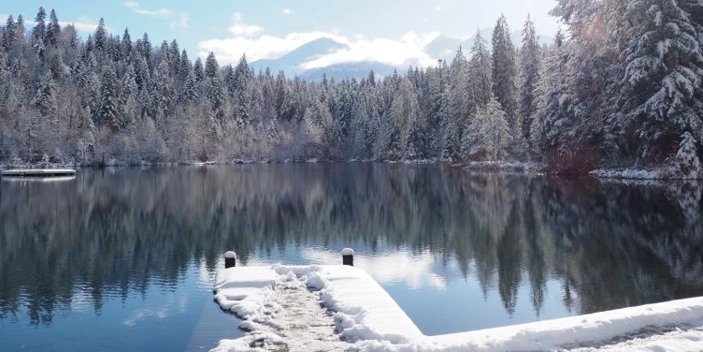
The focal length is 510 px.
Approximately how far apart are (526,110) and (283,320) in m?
70.0

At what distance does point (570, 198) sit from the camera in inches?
1354

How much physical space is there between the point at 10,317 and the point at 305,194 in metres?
33.2

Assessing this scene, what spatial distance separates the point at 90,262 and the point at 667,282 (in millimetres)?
18996

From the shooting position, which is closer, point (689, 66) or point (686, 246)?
point (686, 246)

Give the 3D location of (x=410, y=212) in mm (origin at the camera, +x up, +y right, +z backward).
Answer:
(-2326, 3717, -32265)

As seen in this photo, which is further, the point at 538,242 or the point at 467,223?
the point at 467,223

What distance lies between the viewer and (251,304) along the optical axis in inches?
452

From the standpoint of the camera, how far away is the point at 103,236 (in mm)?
24524

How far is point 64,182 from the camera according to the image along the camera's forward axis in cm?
6227

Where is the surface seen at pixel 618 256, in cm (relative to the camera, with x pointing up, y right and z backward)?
(-280, 921, -1776)

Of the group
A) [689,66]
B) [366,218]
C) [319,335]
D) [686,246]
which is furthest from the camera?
[689,66]

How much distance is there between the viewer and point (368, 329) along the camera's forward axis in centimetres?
914

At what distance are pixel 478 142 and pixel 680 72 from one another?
38950 mm

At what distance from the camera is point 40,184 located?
58199 millimetres

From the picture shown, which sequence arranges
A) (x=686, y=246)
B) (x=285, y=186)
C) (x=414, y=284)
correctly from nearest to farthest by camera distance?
(x=414, y=284) → (x=686, y=246) → (x=285, y=186)

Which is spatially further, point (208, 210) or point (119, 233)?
point (208, 210)

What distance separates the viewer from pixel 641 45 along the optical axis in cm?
4147

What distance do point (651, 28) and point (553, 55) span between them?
15.8 meters

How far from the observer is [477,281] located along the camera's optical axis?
51.5 feet

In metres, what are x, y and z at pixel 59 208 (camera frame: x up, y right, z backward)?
(-2.23, -20.09, -35.27)

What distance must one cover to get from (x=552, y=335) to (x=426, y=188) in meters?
39.5

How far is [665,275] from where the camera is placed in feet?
49.7
